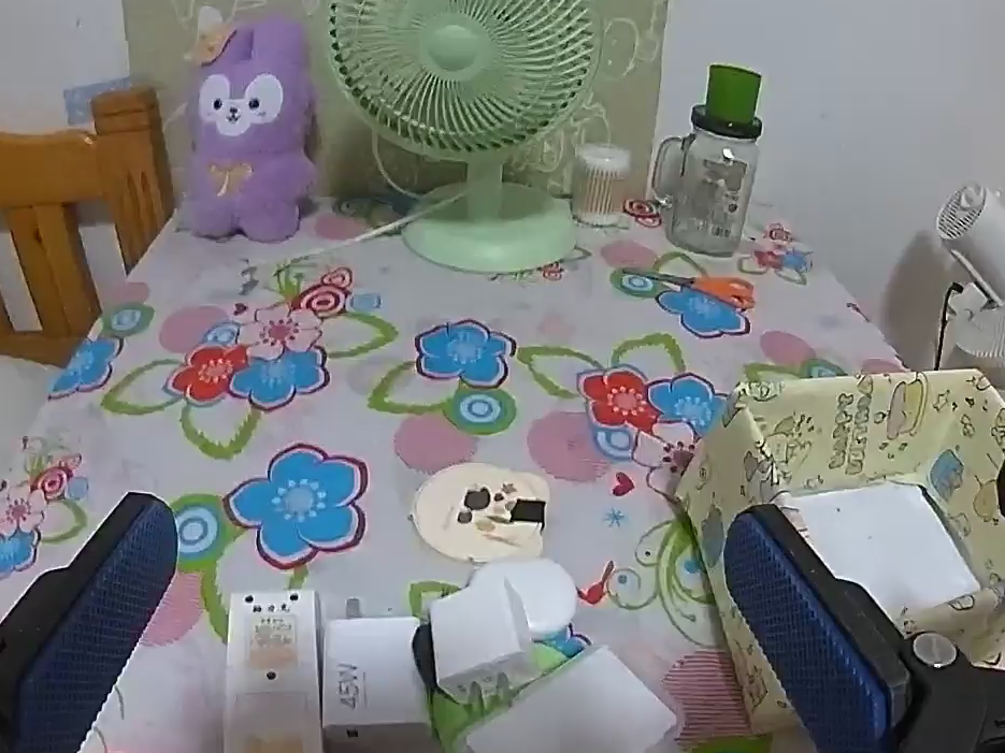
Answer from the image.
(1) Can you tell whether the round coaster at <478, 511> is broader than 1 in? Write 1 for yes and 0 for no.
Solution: 1
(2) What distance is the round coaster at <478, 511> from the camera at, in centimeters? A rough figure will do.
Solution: 36 cm
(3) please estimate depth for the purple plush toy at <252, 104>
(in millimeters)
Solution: 602 mm
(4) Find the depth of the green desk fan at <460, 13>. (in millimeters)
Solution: 439 mm
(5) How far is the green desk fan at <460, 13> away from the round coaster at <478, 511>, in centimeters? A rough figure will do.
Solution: 34 cm
